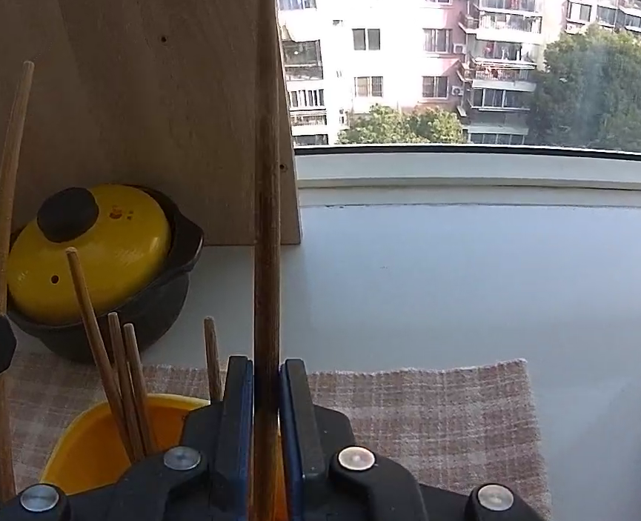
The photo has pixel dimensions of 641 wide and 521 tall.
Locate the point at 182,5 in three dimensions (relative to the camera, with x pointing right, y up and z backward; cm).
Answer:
(-9.7, 19.0, -29.0)

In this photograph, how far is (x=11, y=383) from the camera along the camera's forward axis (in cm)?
32.6

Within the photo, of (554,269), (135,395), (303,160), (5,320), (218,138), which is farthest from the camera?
(303,160)

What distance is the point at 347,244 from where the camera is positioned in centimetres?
43.5

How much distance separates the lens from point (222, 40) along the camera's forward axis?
0.309 metres

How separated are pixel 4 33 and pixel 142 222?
22.0 centimetres

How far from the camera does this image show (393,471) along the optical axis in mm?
78

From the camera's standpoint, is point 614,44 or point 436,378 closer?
point 436,378

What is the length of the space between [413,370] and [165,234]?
215mm

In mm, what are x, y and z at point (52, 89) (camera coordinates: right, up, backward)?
(-231, 152, -329)

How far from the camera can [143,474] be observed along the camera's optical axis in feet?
0.231

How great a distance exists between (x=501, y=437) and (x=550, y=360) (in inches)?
3.37

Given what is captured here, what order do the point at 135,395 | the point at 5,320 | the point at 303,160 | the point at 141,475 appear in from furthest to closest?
the point at 303,160
the point at 135,395
the point at 5,320
the point at 141,475

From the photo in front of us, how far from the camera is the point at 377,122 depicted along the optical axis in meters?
0.481

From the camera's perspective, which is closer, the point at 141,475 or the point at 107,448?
the point at 141,475

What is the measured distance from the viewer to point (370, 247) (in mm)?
431

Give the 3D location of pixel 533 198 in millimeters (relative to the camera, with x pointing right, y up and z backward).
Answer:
(240, 66, -467)

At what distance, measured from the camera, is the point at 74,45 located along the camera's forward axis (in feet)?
1.001

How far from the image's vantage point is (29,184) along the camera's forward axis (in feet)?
1.302

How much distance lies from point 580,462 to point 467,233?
0.243 metres

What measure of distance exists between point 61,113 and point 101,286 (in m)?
0.178

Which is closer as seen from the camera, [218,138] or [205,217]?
[218,138]

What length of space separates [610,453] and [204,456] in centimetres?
32.4
